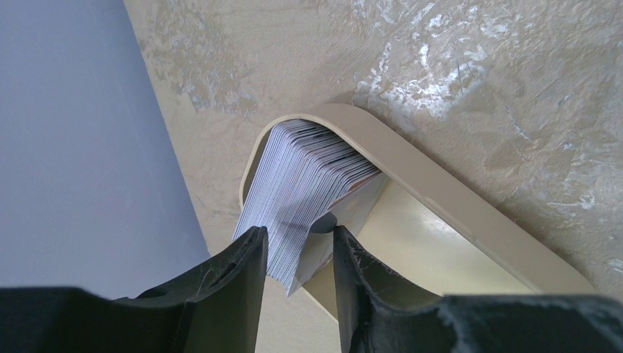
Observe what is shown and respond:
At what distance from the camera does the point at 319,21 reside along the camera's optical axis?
0.168 metres

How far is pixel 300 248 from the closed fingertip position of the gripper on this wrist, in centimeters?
0.9

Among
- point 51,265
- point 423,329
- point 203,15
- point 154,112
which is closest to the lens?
point 423,329

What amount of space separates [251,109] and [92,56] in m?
0.181

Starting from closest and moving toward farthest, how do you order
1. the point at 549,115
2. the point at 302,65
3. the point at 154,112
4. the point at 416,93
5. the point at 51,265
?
the point at 549,115 < the point at 416,93 < the point at 302,65 < the point at 51,265 < the point at 154,112

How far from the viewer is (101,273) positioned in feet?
0.964

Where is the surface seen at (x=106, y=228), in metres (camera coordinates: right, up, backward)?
(-0.199, -0.046, -0.297)

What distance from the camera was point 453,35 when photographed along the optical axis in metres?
0.136

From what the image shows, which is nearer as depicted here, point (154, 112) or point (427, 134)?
point (427, 134)

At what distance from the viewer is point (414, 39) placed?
0.479ft

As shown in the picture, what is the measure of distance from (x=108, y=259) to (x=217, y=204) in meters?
0.123

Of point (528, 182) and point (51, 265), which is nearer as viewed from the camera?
point (528, 182)

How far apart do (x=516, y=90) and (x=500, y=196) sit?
0.049 metres

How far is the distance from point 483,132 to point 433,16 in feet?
0.185

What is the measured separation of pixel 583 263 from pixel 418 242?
0.241ft

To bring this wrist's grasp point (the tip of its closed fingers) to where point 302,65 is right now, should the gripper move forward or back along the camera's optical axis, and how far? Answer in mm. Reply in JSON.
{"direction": "forward", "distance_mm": 36}

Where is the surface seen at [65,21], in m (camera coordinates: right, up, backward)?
(-0.214, 0.135, -0.266)

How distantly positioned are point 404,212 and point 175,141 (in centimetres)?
21.8

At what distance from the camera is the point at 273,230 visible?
0.155m

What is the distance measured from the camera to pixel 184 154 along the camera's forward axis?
28.8 centimetres

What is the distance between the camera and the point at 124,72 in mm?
303

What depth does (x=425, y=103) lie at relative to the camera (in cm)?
15.3

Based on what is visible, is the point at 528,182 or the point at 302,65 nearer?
the point at 528,182

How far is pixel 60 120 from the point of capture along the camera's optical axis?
266 millimetres

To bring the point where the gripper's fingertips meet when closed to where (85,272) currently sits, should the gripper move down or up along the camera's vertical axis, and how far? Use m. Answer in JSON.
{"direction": "down", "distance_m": 0.060}

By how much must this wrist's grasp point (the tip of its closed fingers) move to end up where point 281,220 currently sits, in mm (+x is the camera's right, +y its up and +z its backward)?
(-9, 6, -2)

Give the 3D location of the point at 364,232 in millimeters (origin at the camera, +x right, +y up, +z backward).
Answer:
(30, -33, -199)
